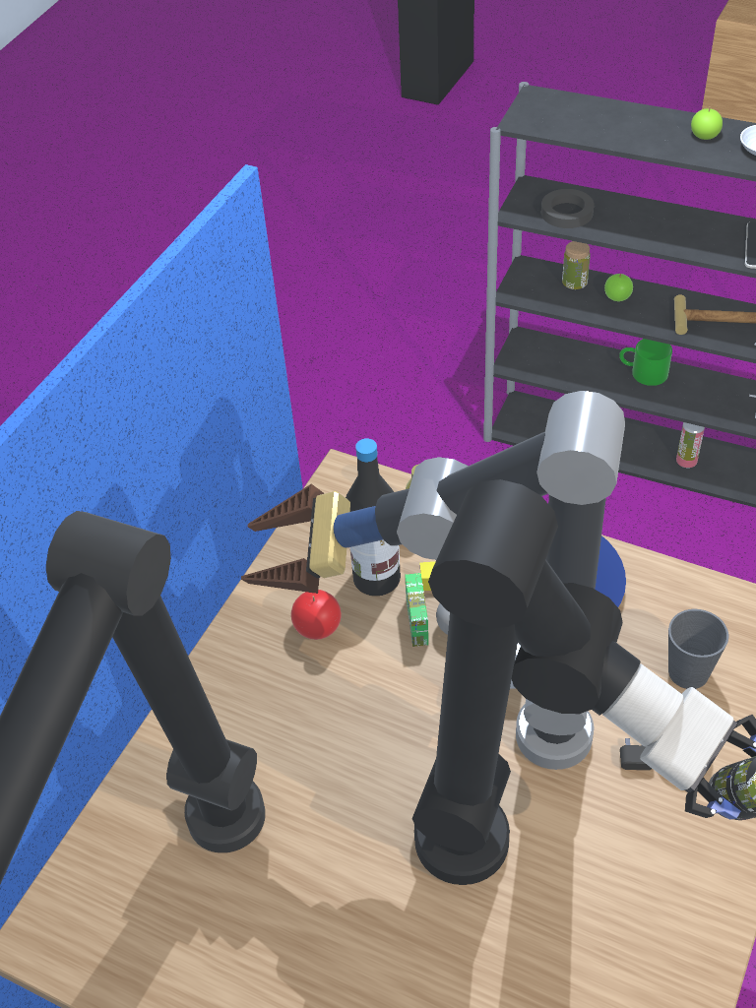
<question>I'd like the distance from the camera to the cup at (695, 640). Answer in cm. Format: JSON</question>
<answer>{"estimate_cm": 181}</answer>
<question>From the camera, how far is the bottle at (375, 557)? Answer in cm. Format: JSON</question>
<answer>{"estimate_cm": 187}</answer>
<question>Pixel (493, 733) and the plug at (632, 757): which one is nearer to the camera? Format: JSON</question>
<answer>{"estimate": "pixel (493, 733)"}</answer>
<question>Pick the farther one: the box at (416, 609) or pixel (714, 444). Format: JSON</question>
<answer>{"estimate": "pixel (714, 444)"}</answer>
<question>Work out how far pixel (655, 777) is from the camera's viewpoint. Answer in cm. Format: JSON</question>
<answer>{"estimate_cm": 171}</answer>
